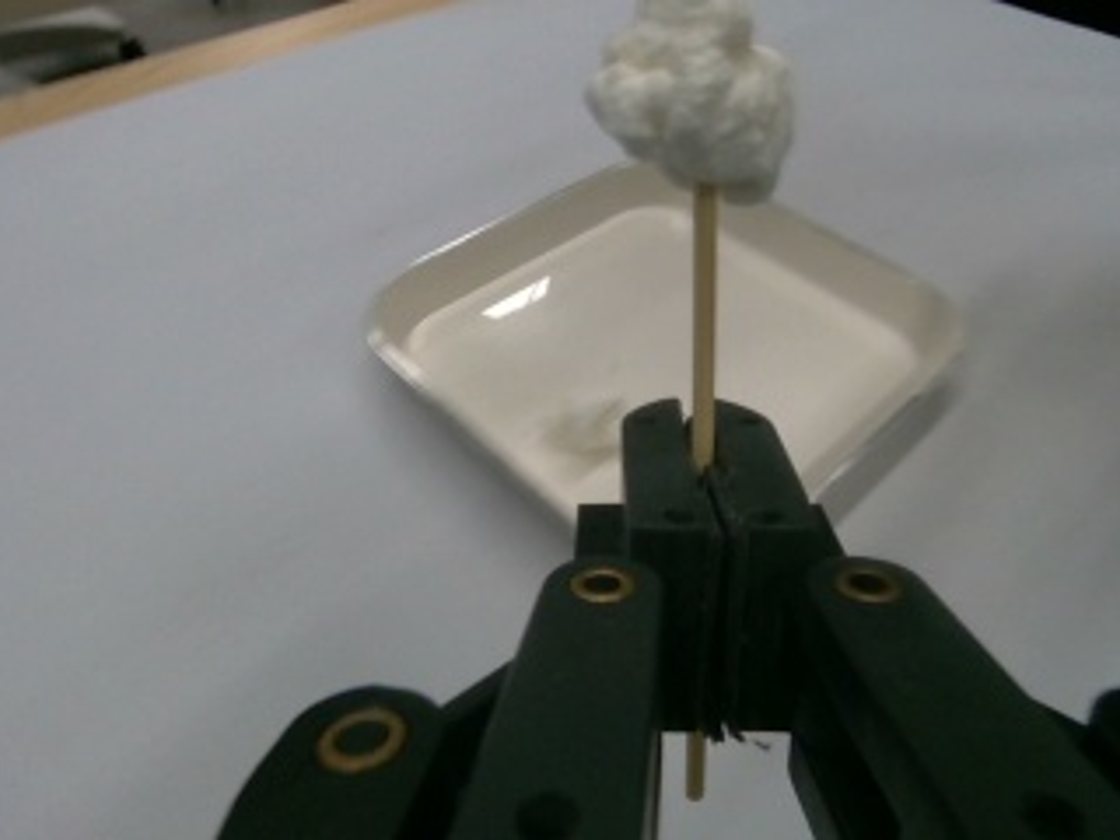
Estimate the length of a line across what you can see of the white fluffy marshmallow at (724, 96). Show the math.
True size ≈ 2.4 cm
Edge pixels: (608, 54), (792, 121)
Size in pixels = √((792 - 608)² + (121 - 54)²) = 196 px
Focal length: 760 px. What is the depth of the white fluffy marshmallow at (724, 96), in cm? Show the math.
Depth = focal length × true size / size in pixels = 760 × 2.4 / 196 = 9.3 cm
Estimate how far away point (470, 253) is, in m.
0.266
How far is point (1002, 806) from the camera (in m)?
0.047
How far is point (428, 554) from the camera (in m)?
0.201
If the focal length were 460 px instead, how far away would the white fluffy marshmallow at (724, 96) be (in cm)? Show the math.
Depth = focal length × true size / size in pixels = 460 × 2.4 / 196 = 5.6 cm
